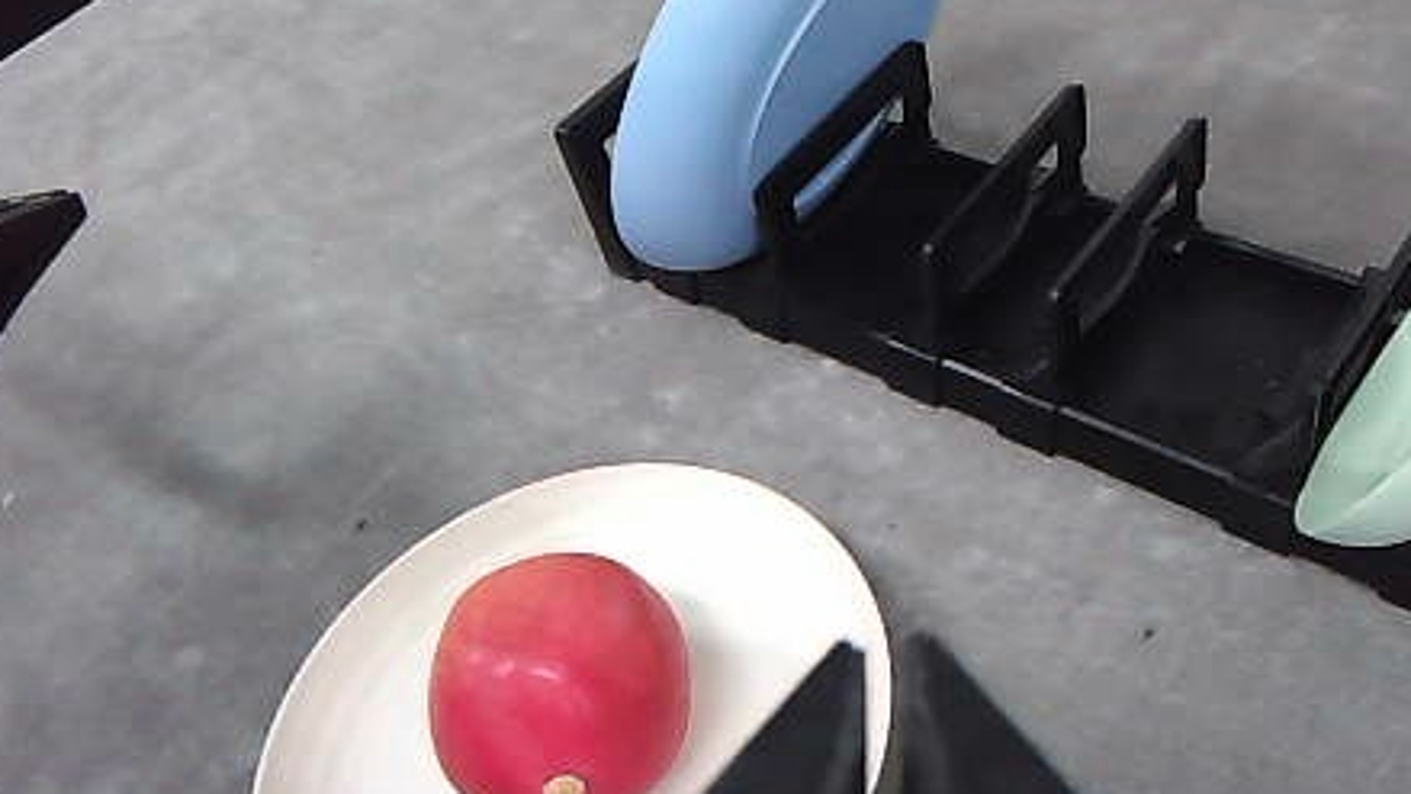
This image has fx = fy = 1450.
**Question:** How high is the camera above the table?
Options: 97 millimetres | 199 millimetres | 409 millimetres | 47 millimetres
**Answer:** 409 millimetres

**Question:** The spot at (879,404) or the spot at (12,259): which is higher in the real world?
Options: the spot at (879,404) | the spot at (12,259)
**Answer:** the spot at (12,259)

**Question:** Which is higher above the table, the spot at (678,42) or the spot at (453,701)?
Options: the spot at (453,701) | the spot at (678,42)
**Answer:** the spot at (678,42)

